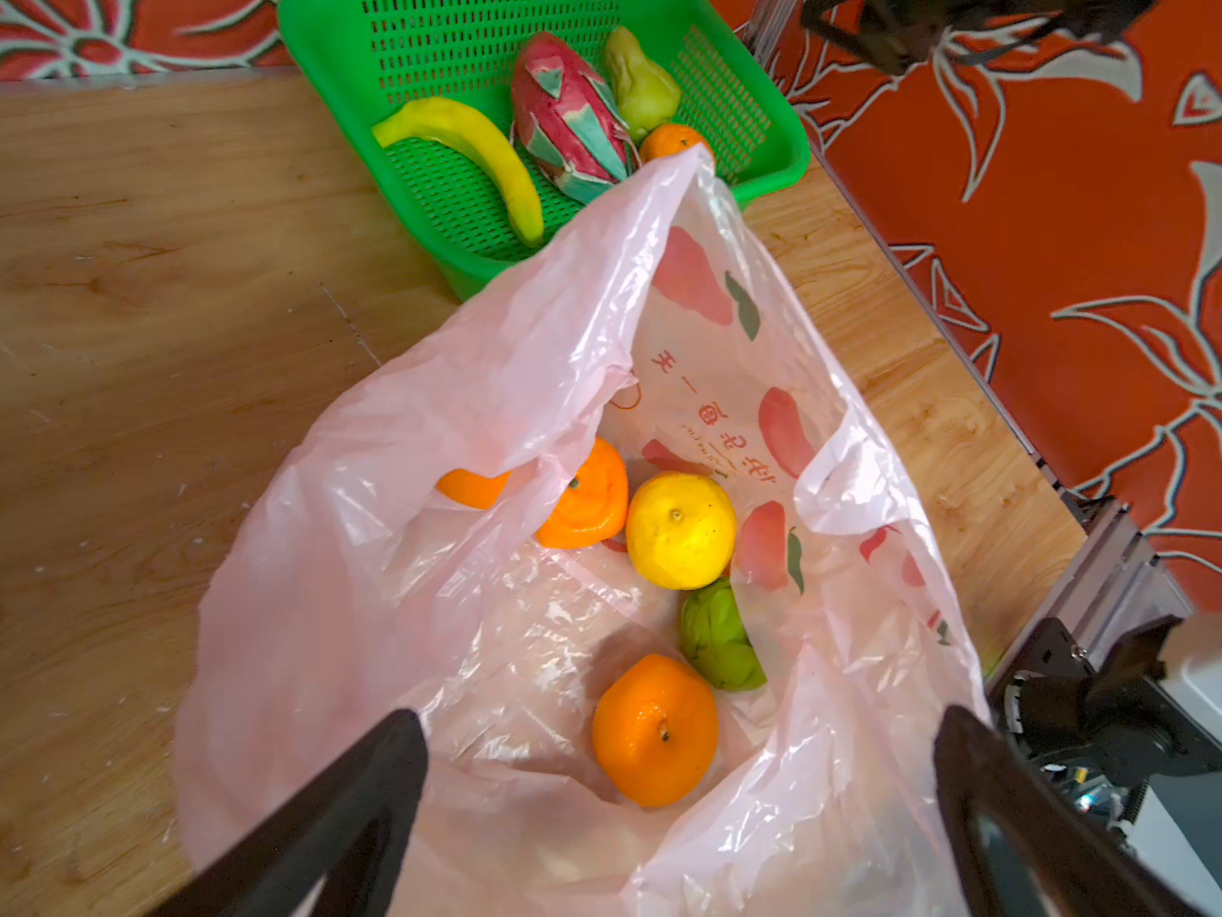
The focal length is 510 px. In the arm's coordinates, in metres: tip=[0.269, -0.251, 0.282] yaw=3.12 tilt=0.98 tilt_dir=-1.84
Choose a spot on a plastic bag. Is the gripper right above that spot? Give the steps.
Plastic bag: pixel (519, 616)
Where the gripper would land: (520, 725)
Offset right in the picture ≈ -0.009 m
Offset up in the picture ≈ 0.060 m
Picture right, in the arm's axes = (cos(yaw), sin(yaw)) = (cos(3.12), sin(3.12)) = (-1.000, 0.022)
Picture up, in the arm's axes = (-sin(yaw), cos(yaw)) = (-0.022, -1.000)
Move = offset right * picture right + offset up * picture up = -0.009 * (-1.000, 0.022) + 0.060 * (-0.022, -1.000) = (0.008, -0.060) m
Target = tip + move = (0.269, -0.251) + (0.008, -0.060) = (0.277, -0.311) m
Length of the move = sqrt(0.008^2 + (-0.060)^2) = 0.061 m
Lined up (within 0.02 m)? 0.061 >= 0.02, so no
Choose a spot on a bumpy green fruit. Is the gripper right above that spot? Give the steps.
Bumpy green fruit: pixel (718, 651)
Where the gripper would land: (520, 725)
Offset right in the picture ≈ 0.111 m
Offset up in the picture ≈ 0.039 m
Picture right, in the arm's axes = (cos(yaw), sin(yaw)) = (cos(3.12), sin(3.12)) = (-1.000, 0.022)
Picture up, in the arm's axes = (-sin(yaw), cos(yaw)) = (-0.022, -1.000)
Move = offset right * picture right + offset up * picture up = 0.111 * (-1.000, 0.022) + 0.039 * (-0.022, -1.000) = (-0.112, -0.037) m
Target = tip + move = (0.269, -0.251) + (-0.112, -0.037) = (0.157, -0.288) m
Length of the move = sqrt((-0.112)^2 + (-0.037)^2) = 0.118 m
Lined up (within 0.02 m)? 0.118 >= 0.02, so no
